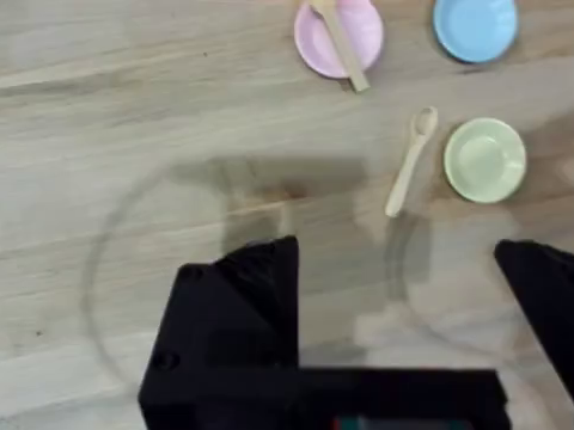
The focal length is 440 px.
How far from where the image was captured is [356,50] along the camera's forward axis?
0.393 metres

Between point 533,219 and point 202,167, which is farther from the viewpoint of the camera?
point 533,219

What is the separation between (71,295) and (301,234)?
0.208 meters

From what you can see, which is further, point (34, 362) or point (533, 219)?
point (533, 219)

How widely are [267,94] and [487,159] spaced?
215 mm

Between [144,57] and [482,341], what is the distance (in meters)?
0.407

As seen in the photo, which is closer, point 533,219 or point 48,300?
point 48,300

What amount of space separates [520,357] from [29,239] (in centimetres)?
46.7

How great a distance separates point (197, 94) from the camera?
389mm

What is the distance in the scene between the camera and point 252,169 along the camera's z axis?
0.394 metres

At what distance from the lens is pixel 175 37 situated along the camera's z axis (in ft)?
1.268

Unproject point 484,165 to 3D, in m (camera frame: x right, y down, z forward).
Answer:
(0.187, -0.047, 0.407)

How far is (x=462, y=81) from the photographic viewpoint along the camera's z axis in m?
0.407

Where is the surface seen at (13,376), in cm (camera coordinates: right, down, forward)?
(-23.5, 14.0, 38.1)

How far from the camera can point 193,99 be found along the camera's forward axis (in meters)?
0.389

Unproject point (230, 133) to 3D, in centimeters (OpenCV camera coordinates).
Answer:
(-5.1, -7.3, 39.2)

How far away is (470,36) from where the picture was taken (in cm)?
40.3

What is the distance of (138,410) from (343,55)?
362 millimetres

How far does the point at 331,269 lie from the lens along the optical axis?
0.401m

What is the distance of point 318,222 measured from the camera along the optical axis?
0.399 m

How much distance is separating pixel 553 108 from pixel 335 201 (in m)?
0.232
